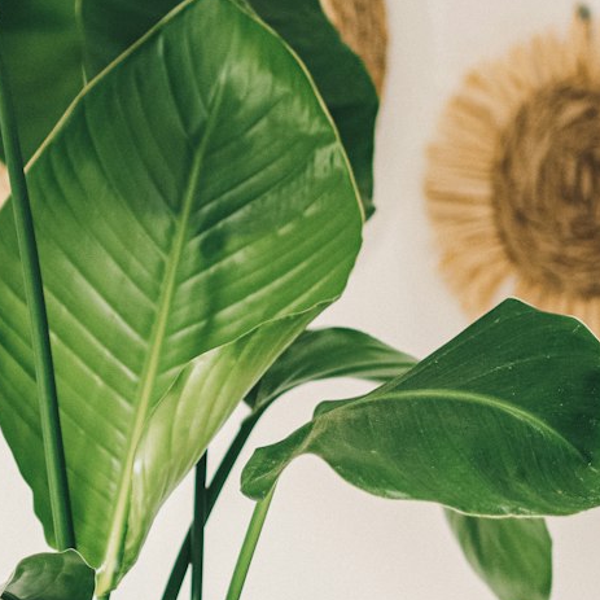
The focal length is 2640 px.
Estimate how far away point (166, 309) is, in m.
1.24
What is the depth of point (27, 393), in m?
1.28
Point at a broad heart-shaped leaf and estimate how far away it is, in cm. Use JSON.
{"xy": [162, 262], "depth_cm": 123.5}
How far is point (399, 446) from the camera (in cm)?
122.1
